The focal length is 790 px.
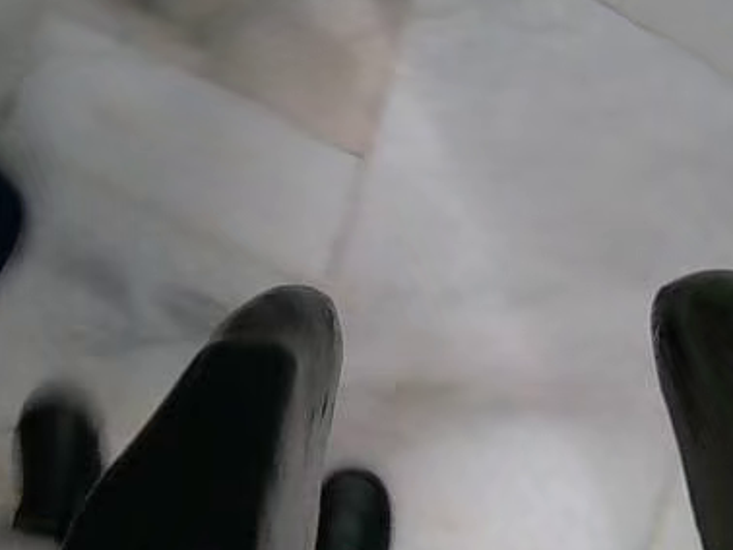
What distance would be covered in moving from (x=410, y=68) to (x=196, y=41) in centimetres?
19.0

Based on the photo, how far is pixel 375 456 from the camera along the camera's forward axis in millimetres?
659

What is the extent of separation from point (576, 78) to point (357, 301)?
263 millimetres

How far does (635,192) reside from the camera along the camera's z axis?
64.7 cm

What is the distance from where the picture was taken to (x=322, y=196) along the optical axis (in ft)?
2.19

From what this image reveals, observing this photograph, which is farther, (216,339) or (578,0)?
(578,0)

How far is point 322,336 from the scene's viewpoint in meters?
0.09

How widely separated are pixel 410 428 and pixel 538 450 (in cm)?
10.9

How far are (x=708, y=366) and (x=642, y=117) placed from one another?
613 millimetres

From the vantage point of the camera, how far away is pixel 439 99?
2.170ft

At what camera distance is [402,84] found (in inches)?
26.15

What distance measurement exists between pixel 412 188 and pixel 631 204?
0.604ft

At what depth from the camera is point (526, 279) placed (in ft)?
2.15

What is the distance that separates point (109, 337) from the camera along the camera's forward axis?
0.68 metres

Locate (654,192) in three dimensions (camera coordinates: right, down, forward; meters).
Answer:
(0.241, -0.069, 0.645)

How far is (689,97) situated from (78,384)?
1.877 ft

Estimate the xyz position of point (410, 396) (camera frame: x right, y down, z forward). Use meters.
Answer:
(0.037, 0.103, 0.659)

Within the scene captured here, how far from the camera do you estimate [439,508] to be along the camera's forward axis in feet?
2.15

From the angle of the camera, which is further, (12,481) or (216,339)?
(12,481)

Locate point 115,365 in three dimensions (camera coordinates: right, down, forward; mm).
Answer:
(-216, 78, 679)
